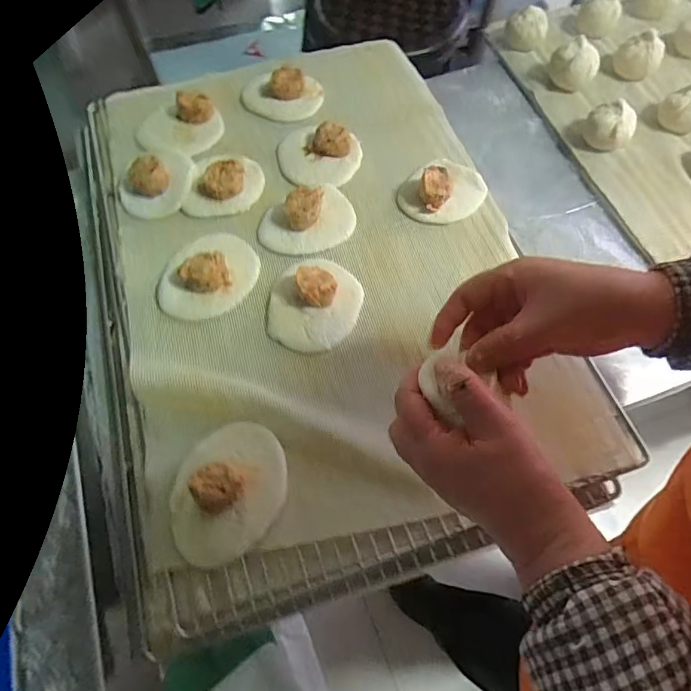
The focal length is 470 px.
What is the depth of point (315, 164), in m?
0.51
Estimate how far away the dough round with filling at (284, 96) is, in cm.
57.6
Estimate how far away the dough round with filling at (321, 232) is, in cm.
48.4
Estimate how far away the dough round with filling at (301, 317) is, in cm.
44.2
